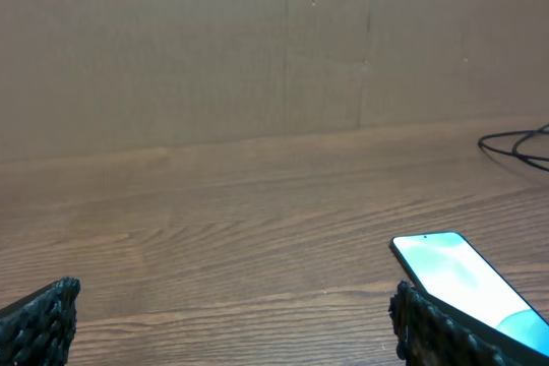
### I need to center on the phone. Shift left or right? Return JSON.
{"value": "right"}

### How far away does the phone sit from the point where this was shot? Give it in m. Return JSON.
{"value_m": 0.307}

